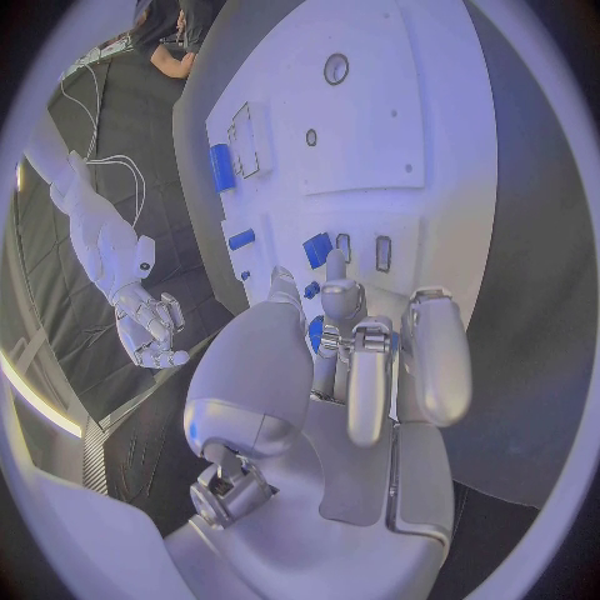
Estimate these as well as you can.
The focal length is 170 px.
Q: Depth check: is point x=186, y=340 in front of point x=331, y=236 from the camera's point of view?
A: no
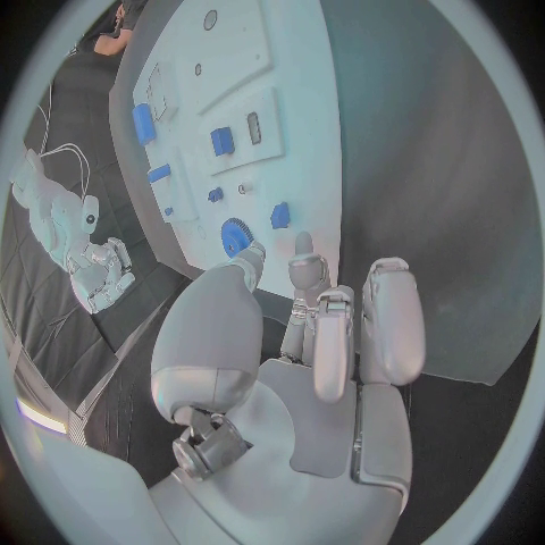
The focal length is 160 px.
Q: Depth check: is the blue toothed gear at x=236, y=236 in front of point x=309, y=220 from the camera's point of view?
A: no
